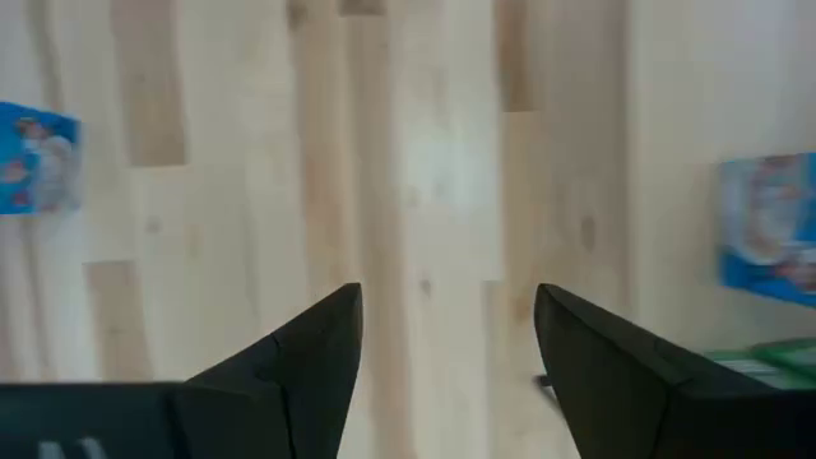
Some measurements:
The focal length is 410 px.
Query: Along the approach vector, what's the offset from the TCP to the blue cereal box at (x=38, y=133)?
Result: approximately 19.3 centimeters
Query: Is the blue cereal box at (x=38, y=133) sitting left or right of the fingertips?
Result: left
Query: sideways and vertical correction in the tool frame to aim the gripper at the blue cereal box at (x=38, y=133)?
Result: 27.1 centimeters to the left, 2.1 centimeters up
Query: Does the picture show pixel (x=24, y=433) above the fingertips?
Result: no
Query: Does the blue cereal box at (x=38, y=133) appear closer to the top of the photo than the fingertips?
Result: yes
